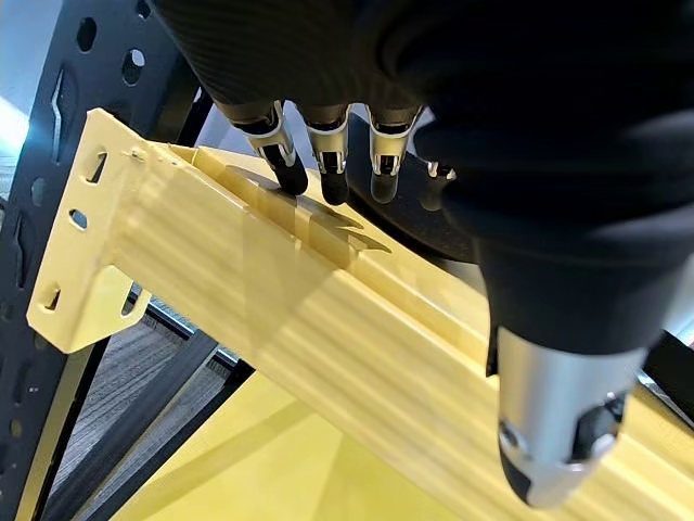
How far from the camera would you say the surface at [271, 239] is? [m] Around 0.110 m
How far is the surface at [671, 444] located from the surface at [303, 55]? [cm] Around 17.8 cm
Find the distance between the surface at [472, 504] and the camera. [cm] Around 11.3 cm
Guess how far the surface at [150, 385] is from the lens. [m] Around 0.348 m
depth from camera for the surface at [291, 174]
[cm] Around 13.8 cm
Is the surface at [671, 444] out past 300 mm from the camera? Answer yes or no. No
